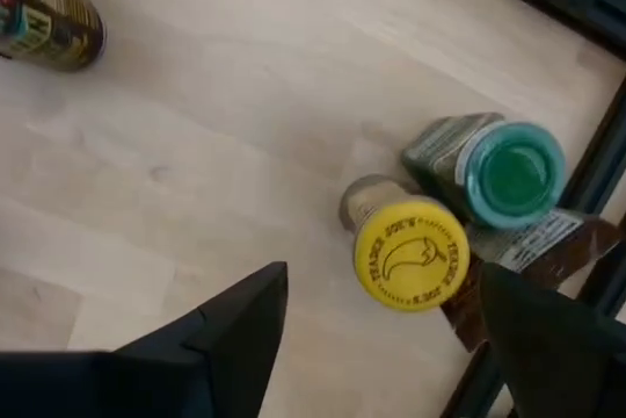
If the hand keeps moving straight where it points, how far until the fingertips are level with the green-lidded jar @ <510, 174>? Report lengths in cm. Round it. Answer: about 6 centimetres
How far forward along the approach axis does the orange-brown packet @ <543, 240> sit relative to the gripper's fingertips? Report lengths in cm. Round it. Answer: about 6 centimetres
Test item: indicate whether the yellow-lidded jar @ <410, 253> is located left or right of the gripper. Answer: right
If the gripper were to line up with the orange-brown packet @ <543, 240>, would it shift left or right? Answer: right
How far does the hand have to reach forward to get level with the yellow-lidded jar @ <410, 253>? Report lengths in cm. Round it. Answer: about 4 centimetres
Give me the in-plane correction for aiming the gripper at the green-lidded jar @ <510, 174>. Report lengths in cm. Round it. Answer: right 6 centimetres, up 2 centimetres
